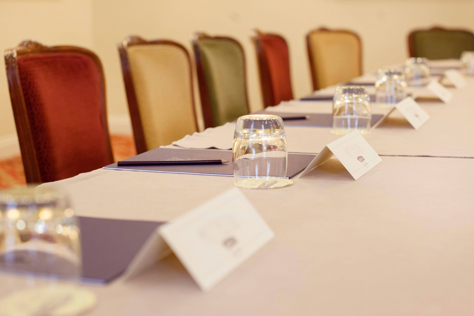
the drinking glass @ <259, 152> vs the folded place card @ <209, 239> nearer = The folded place card
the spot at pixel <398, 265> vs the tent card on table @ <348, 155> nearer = The spot at pixel <398, 265>
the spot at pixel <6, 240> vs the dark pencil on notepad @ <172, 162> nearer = The spot at pixel <6, 240>
